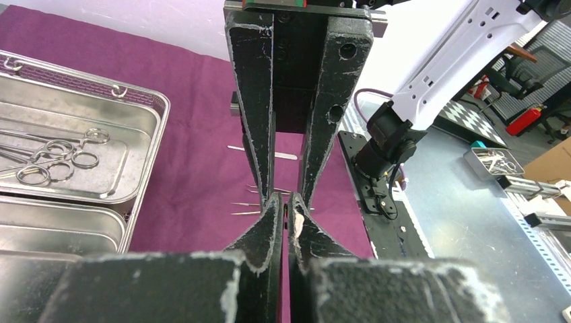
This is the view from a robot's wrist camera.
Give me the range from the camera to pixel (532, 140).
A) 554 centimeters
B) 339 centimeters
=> B)
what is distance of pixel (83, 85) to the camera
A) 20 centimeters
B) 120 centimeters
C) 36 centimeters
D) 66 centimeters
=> C)
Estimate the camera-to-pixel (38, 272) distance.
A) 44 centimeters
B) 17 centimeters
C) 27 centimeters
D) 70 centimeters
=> C)
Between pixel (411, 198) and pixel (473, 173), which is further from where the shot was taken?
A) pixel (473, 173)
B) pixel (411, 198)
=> A)
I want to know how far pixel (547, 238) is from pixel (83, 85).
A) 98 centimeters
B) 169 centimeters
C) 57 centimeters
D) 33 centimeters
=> A)
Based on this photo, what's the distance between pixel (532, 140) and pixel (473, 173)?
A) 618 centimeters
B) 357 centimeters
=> B)
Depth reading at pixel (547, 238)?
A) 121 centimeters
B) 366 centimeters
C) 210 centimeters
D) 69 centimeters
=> D)
